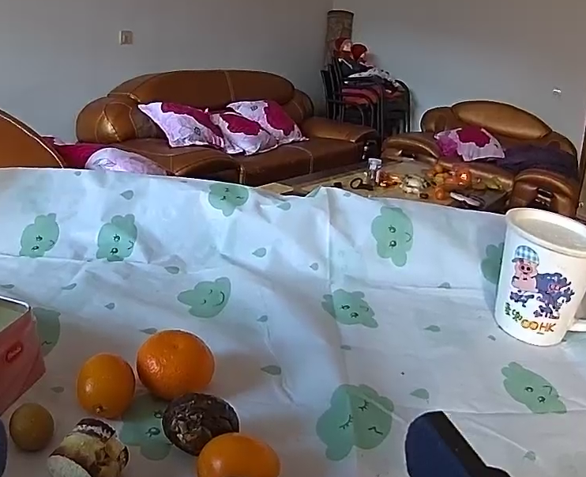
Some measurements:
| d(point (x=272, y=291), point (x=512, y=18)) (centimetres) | 438 |
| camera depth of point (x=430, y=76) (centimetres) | 429 |
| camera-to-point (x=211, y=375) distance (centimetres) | 29 |
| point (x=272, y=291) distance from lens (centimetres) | 42 |
